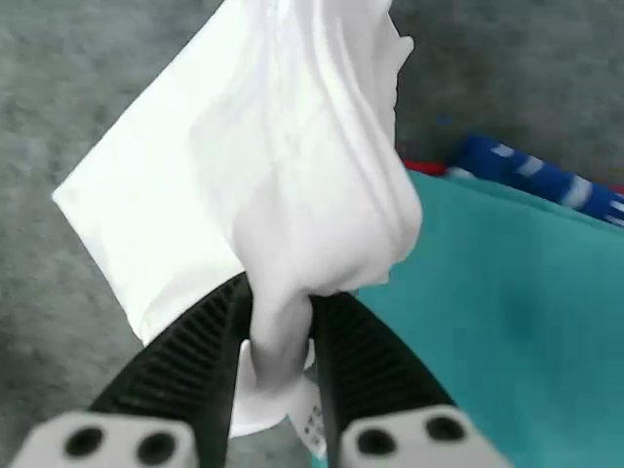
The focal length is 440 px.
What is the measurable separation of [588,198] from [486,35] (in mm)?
85

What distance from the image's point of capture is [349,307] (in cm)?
11.4

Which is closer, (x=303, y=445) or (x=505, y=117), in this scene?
(x=505, y=117)

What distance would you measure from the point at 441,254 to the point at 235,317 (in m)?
0.09

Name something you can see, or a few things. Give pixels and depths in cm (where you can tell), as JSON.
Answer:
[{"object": "teal folded shirt", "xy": [507, 331]}, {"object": "white shirt", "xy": [253, 175]}, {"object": "blue shirt", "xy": [537, 175], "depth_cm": 19.4}]

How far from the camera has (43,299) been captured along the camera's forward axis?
0.24 m

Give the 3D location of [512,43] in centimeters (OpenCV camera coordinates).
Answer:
(9.2, -8.2, 20.0)

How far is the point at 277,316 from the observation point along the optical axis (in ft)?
0.39

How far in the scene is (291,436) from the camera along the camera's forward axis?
0.24 meters

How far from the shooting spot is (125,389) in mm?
85

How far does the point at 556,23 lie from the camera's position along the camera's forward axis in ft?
0.65

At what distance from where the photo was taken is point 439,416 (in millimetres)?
79

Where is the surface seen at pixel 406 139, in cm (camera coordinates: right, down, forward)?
(4.7, -4.1, 21.1)

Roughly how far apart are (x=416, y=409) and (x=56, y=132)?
0.22 meters

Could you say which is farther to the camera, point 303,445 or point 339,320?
point 303,445

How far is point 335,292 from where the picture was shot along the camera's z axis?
0.12m

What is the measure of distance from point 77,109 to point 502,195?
20.3cm

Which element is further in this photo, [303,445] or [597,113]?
[303,445]
